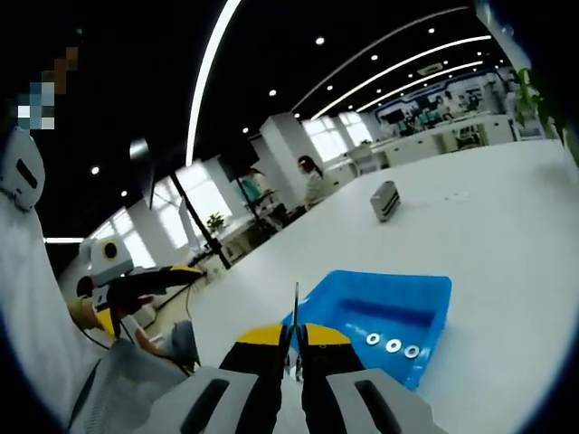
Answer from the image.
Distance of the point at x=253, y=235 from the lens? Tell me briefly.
Relative to the camera, the point at x=253, y=235 sits at a depth of 301.4 centimetres.
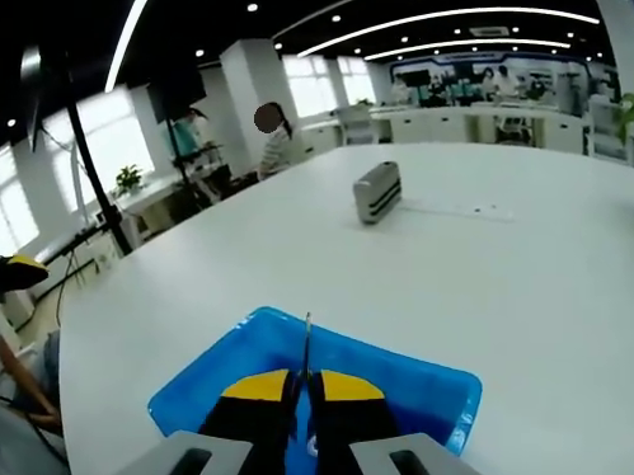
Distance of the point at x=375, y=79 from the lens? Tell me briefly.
Relative to the camera, the point at x=375, y=79 sits at a depth of 570.7 centimetres.
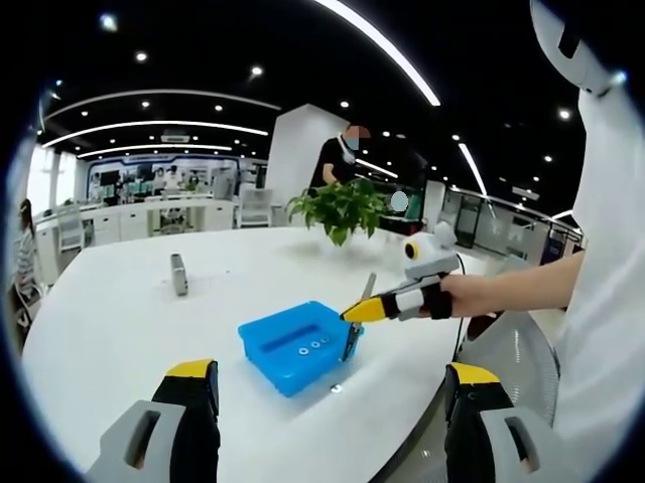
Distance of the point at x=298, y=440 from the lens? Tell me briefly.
Relative to the camera, the point at x=298, y=440 sits at a depth of 17.6 centimetres.
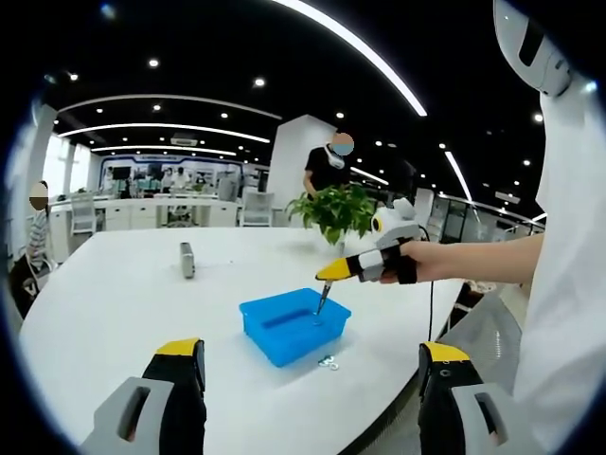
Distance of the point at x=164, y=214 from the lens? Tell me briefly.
Relative to the camera, the point at x=164, y=214 sits at a depth of 332.1 centimetres.
